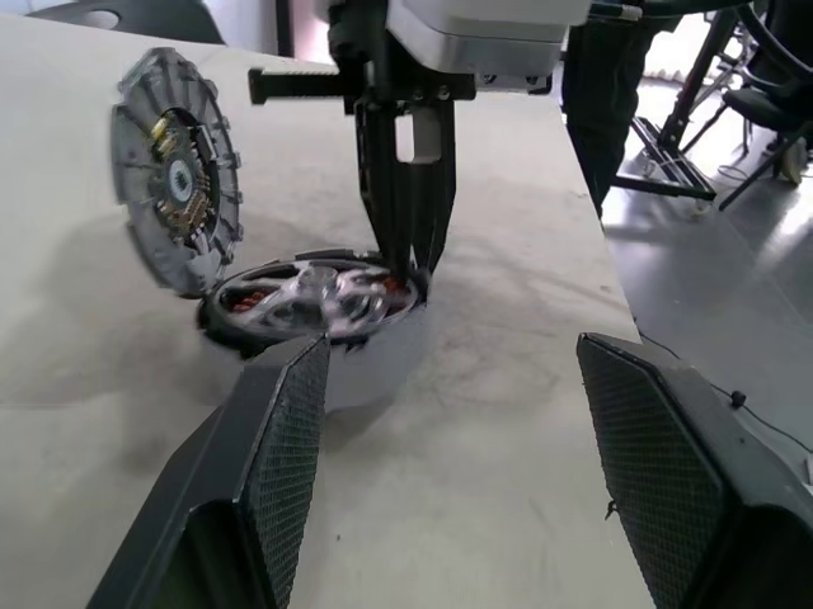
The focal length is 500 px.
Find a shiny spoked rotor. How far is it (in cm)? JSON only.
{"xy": [346, 298], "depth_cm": 19.9}
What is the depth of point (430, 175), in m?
0.196
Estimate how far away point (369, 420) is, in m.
0.208
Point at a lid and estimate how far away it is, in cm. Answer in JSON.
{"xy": [175, 161], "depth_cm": 17.5}
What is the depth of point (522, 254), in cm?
32.7
